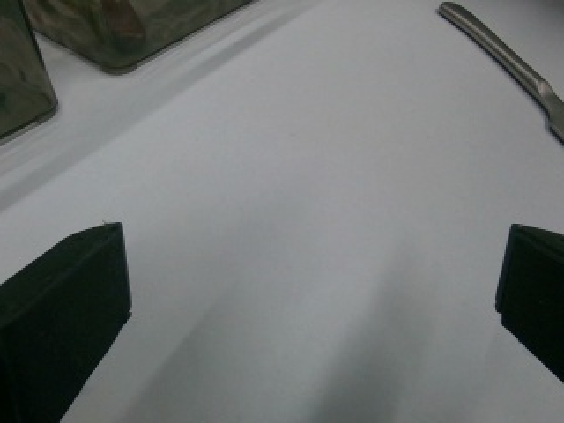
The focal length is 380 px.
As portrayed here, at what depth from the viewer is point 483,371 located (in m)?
0.13

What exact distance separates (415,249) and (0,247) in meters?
0.15

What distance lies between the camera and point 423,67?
23.8cm

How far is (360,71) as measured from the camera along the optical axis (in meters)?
0.23

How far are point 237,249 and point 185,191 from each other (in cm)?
3.5

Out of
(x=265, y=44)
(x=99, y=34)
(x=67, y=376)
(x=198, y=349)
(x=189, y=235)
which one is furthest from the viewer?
(x=265, y=44)

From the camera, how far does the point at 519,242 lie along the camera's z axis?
78mm

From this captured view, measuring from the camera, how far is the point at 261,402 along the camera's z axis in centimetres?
11.2

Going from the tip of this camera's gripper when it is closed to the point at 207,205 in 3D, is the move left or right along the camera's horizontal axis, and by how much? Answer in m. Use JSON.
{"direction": "left", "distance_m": 0.039}

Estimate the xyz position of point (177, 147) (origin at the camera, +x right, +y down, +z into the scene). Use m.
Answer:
(-0.047, -0.029, 0.171)

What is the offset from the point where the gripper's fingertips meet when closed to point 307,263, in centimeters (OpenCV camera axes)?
(0.1, 1.2, 3.0)

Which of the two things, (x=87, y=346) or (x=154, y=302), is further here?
(x=154, y=302)

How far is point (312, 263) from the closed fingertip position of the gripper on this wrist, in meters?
0.03

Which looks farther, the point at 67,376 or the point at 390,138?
the point at 390,138

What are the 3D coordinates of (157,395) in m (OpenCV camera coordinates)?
(-0.036, 0.054, 0.110)

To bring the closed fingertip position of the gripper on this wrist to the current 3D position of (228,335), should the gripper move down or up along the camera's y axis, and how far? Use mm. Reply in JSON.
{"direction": "down", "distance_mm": 33}

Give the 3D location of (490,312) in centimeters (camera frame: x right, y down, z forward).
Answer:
(7.7, 3.7, 14.0)

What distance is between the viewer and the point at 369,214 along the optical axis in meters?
0.16

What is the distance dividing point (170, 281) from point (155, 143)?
6.9 cm

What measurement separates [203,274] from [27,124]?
4.22 inches

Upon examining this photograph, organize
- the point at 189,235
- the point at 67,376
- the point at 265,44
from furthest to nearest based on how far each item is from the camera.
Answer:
the point at 265,44
the point at 189,235
the point at 67,376

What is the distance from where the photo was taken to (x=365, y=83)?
21.9 cm

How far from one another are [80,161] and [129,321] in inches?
3.03

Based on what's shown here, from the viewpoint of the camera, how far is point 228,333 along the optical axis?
0.406 ft

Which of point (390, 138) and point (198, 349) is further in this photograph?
point (390, 138)

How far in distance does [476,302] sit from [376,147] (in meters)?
0.08

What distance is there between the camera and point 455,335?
133 mm
